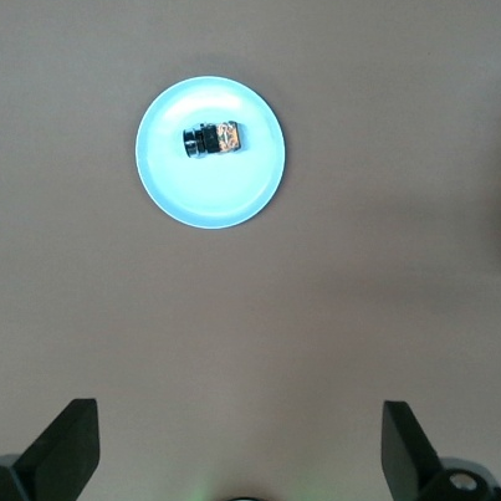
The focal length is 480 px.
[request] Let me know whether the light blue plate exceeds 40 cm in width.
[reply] nope
